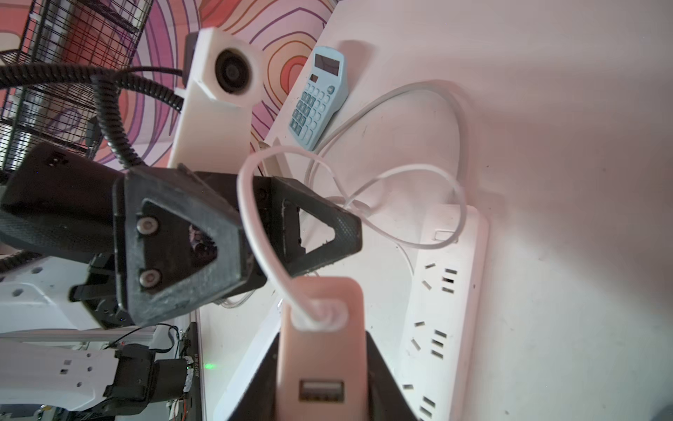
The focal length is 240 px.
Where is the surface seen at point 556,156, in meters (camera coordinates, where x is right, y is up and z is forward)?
(0.168, 0.036, 0.170)

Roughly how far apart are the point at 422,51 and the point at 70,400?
62.9 cm

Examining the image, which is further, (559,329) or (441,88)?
(441,88)

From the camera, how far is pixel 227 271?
8.6 centimetres

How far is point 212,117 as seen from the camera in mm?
146

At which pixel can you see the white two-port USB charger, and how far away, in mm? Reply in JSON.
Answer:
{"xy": [319, 316], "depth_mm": 70}

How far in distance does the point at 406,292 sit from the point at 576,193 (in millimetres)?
138

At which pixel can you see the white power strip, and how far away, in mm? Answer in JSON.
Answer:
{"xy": [444, 309], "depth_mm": 169}

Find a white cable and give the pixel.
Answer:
(255, 218)

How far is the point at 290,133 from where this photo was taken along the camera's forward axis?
0.494 m

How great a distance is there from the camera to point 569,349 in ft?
0.454

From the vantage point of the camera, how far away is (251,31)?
51.7 centimetres

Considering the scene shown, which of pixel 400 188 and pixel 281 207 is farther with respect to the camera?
pixel 400 188

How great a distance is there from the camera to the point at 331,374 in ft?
0.221

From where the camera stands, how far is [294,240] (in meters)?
0.165

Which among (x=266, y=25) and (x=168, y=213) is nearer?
(x=168, y=213)

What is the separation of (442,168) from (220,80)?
0.201 metres

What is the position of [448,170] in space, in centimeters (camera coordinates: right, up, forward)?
(11.8, 3.5, 22.5)

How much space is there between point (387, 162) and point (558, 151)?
0.147 meters

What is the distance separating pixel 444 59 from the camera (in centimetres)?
26.7
